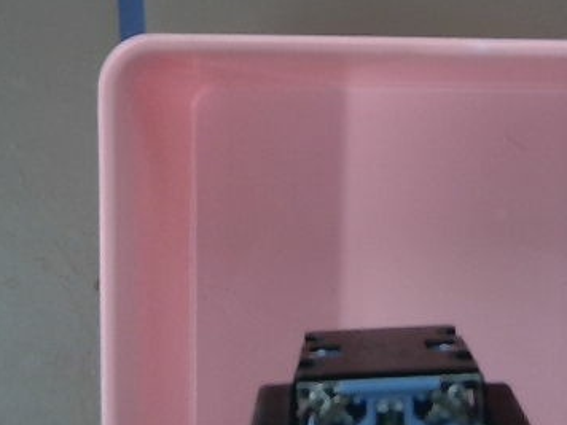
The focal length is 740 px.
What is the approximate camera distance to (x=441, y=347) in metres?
0.15

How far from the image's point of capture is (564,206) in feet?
0.95

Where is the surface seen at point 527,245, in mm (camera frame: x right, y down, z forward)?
(98, 13, 292)

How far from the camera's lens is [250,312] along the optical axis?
298mm

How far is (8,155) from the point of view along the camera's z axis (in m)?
0.29

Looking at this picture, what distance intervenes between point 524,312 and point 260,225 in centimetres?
11.2

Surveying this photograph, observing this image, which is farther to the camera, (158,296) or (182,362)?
(182,362)

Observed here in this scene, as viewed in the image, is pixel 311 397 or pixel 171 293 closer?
pixel 311 397

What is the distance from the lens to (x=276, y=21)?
28.4cm

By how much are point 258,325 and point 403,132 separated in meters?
0.10

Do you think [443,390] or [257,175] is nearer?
[443,390]

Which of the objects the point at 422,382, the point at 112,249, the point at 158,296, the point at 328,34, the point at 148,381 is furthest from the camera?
the point at 328,34

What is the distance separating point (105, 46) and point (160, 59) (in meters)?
0.10

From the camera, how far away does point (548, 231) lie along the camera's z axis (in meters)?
0.29

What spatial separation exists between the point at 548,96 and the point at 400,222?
0.08 m

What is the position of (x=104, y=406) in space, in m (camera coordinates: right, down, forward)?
(-0.048, 0.052, 0.204)

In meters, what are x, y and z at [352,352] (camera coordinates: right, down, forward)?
(0.014, 0.027, 0.146)

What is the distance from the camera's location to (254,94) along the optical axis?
0.29 m

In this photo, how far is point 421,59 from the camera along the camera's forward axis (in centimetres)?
20.1

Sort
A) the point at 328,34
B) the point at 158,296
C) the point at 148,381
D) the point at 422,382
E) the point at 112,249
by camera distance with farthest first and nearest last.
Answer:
the point at 328,34
the point at 158,296
the point at 148,381
the point at 112,249
the point at 422,382

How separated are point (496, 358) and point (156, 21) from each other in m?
0.19

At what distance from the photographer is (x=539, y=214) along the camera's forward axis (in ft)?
0.95

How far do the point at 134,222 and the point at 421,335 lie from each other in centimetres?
9.3
